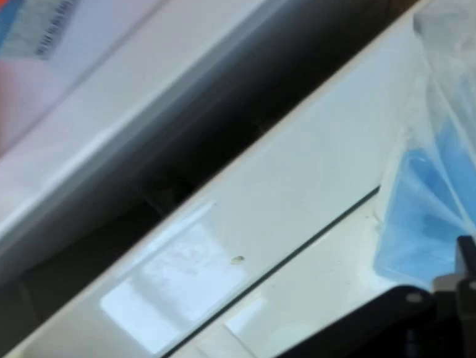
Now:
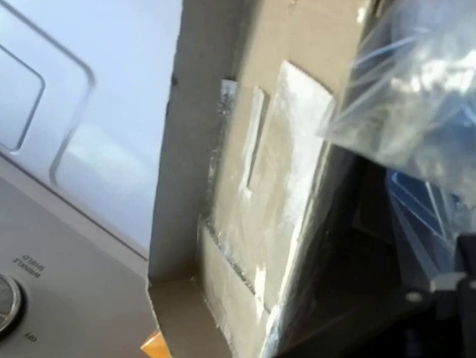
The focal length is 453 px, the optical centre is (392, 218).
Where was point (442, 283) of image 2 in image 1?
on the gripper
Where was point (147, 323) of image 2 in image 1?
out of view
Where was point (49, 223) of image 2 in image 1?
out of view
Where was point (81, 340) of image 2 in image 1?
out of view
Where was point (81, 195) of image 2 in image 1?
out of view
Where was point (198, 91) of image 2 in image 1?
out of view
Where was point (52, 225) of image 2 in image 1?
out of view
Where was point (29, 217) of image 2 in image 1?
out of view
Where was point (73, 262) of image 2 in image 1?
out of view
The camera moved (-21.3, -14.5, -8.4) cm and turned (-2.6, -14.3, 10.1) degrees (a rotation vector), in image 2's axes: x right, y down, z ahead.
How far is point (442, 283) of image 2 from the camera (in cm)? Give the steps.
Same point in image 1: it moves with the camera, so can't triangulate
Depth ≈ 13.5 cm
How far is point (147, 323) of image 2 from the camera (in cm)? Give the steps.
Same point in image 1: out of view, so can't triangulate
Depth ≈ 44.8 cm
